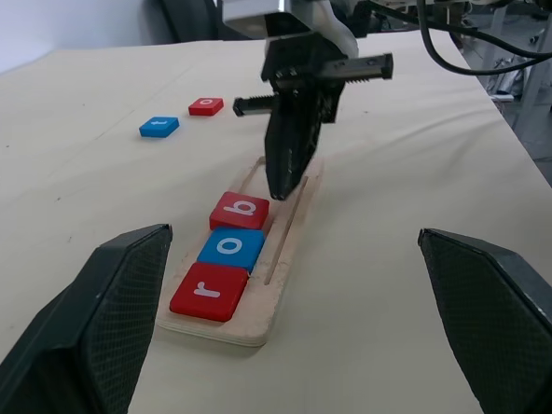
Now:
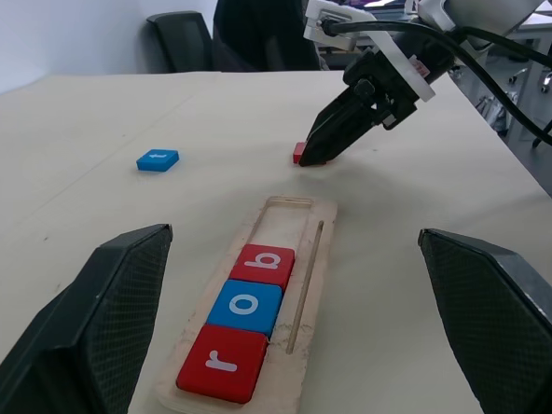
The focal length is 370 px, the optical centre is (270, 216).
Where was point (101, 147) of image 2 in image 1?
[106, 117]
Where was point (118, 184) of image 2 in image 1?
[123, 149]
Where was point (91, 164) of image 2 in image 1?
[98, 133]
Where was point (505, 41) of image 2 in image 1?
moved
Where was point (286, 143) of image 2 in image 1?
hidden
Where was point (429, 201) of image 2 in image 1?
[411, 157]
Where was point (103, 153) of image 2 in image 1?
[109, 122]
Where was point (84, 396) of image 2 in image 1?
on the gripper
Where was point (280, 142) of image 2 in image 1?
hidden
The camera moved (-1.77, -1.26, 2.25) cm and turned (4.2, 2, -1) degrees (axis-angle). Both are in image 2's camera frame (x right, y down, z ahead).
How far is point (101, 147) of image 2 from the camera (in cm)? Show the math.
In image 1: (106, 117)
Lens distortion: small
With the camera's turn undone = (106, 117) rotated by (-4.2, -2, 1) degrees = (95, 141)
Shift in x = 95 - 101 = -6 px, too small to triangulate
Depth ≈ 41.9 cm
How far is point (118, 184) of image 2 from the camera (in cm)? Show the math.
In image 1: (123, 149)
Lens distortion: small
With the camera's turn undone = (123, 149) rotated by (-4.2, -2, 1) degrees = (110, 173)
Shift in y = 173 - 184 = -11 px
Pixels from centre = 173 - 216 = -43 px
Depth = (focal length * move down - pixels from centre * move ahead) / shift = (370 * (-1.26) - (-43) * 2.25) / (-11) = (-466.2 - (-96.75)) / (-11) = -369.45 / (-11) = 33.6 cm
